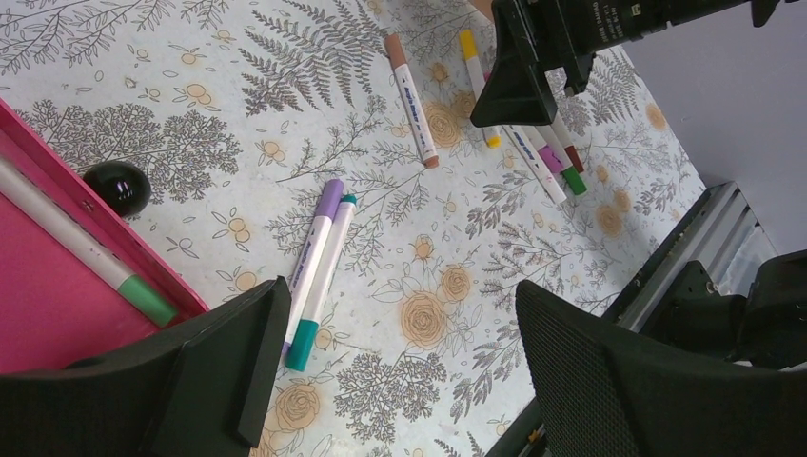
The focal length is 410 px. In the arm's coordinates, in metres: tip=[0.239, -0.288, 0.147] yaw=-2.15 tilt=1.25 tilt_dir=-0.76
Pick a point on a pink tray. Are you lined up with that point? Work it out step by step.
Pink tray: pixel (68, 319)
Spot straight below the gripper: (306, 322)
Gap right in the picture ≈ -0.119 m
Gap up in the picture ≈ -0.006 m
Picture right, in the arm's axes = (cos(yaw), sin(yaw)) = (cos(-2.15), sin(-2.15)) = (-0.547, -0.837)
Picture up, in the arm's axes = (-sin(yaw), cos(yaw)) = (0.837, -0.547)
Move = gap right × picture right + gap up × picture up = -0.119 × (-0.547, -0.837) + (-0.006) × (0.837, -0.547) = (0.060, 0.103) m
Target = tip + move = (0.239, -0.288) + (0.060, 0.103) = (0.299, -0.185) m
Distance to move = √(0.060² + 0.103²) = 0.119 m
Lined up (within 0.02 m)? 0.119 ≥ 0.02, so no
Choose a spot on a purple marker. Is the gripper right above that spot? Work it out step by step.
Purple marker: pixel (304, 273)
Spot straight below the gripper: (306, 322)
Gap right in the picture ≈ -0.004 m
Gap up in the picture ≈ 0.031 m
Picture right, in the arm's axes = (cos(yaw), sin(yaw)) = (cos(-2.15), sin(-2.15)) = (-0.547, -0.837)
Picture up, in the arm's axes = (-sin(yaw), cos(yaw)) = (0.837, -0.547)
Move = gap right × picture right + gap up × picture up = -0.004 × (-0.547, -0.837) + 0.031 × (0.837, -0.547) = (0.028, -0.014) m
Target = tip + move = (0.239, -0.288) + (0.028, -0.014) = (0.267, -0.302) m
Distance to move = √(0.028² + (-0.014)²) = 0.031 m
Lined up (within 0.02 m)? 0.031 ≥ 0.02, so no
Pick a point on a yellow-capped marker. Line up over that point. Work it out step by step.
Yellow-capped marker: pixel (491, 132)
Spot straight below the gripper: (306, 322)
Gap right in the picture ≈ 0.162 m
Gap up in the picture ≈ 0.186 m
Picture right, in the arm's axes = (cos(yaw), sin(yaw)) = (cos(-2.15), sin(-2.15)) = (-0.547, -0.837)
Picture up, in the arm's axes = (-sin(yaw), cos(yaw)) = (0.837, -0.547)
Move = gap right × picture right + gap up × picture up = 0.162 × (-0.547, -0.837) + 0.186 × (0.837, -0.547) = (0.067, -0.237) m
Target = tip + move = (0.239, -0.288) + (0.067, -0.237) = (0.306, -0.525) m
Distance to move = √(0.067² + (-0.237)²) = 0.246 m
Already lined up (within 0.02 m)? 0.246 ≥ 0.02, so no
